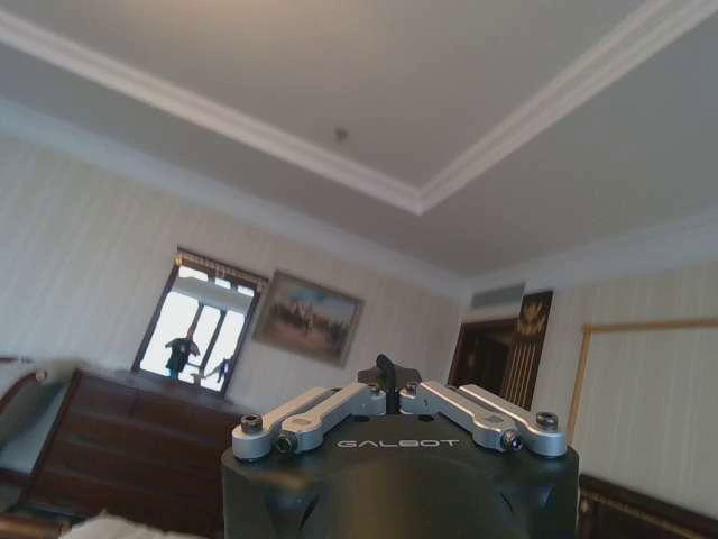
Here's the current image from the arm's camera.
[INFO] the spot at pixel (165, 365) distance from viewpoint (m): 3.25
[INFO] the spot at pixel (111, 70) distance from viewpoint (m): 2.43
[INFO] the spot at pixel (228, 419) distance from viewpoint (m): 2.86
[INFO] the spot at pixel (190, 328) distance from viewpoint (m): 3.36
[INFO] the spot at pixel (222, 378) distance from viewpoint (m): 3.34
